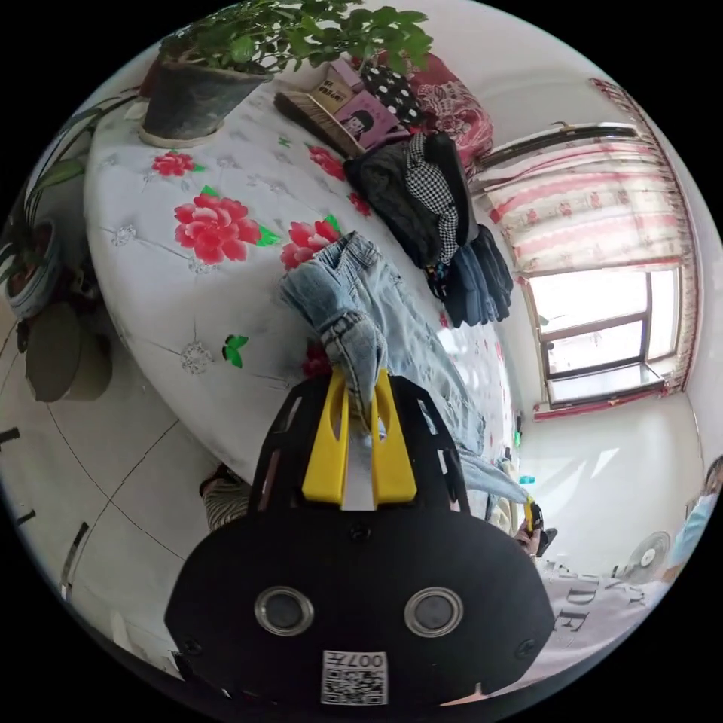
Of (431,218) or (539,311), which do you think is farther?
(539,311)

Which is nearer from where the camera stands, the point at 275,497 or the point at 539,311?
the point at 275,497

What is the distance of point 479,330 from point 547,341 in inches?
65.65

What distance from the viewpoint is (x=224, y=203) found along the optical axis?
239mm

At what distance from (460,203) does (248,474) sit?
78.6 centimetres

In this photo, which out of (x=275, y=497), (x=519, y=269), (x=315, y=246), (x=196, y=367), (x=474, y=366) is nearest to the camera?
(x=275, y=497)

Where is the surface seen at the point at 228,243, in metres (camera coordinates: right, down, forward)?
(-0.201, -0.184, 0.243)

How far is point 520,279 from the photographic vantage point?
63.46 inches

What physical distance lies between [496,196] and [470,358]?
59.75 inches

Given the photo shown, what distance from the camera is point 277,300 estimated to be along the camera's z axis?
296mm

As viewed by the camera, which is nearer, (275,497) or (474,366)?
(275,497)

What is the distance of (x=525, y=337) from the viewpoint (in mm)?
1916

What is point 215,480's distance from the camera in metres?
0.722

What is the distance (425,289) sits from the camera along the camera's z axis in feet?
2.342

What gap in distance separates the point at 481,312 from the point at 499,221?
4.612ft

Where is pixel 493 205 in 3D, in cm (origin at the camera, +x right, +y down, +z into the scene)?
(110.8, -139.1, 128.3)

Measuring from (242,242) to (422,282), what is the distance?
615 mm

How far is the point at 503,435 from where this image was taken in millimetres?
1516

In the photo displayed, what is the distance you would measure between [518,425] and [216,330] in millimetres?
3330

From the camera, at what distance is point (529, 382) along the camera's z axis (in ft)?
7.292

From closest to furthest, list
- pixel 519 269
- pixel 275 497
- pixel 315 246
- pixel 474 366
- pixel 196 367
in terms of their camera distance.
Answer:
pixel 275 497 < pixel 196 367 < pixel 315 246 < pixel 474 366 < pixel 519 269

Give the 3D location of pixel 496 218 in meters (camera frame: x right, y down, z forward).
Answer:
(1.152, -1.303, 1.348)

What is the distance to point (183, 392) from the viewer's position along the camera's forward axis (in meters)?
0.191
